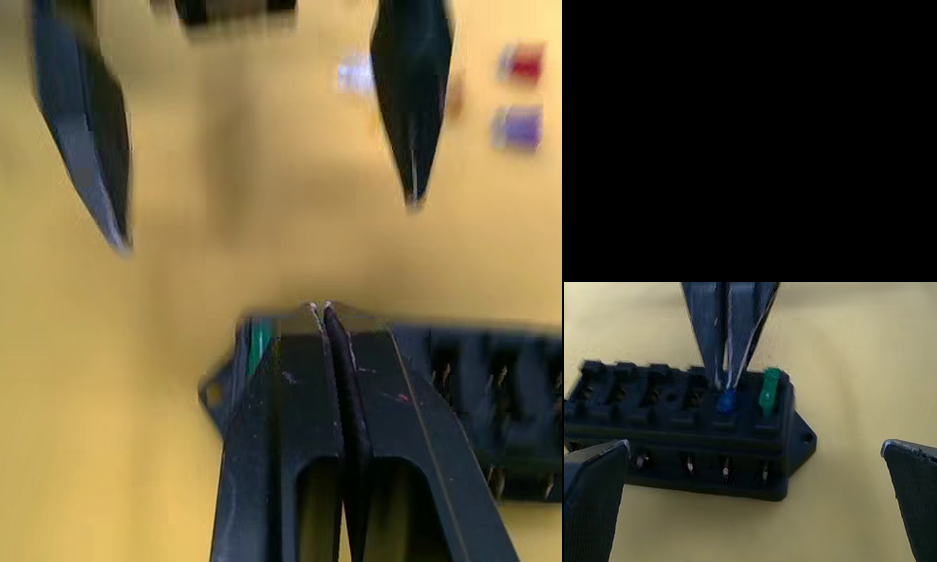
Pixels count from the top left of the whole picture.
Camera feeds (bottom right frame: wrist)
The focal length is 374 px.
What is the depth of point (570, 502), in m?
0.066
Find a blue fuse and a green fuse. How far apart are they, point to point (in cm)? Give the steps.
Blue fuse: at (725, 402), depth ~ 13.2 cm
Green fuse: at (770, 389), depth ~ 12.9 cm
Offset in the image plane ~ 1.6 cm
Depth offset = 13.2 - 12.9 = 0.3 cm
Straight-line distance = sqrt(offset in the image plane**2 + depth offset**2) = sqrt(1.6**2 + 0.3**2) = 1.6 cm
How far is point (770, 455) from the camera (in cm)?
12.9
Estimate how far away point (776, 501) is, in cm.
14.0
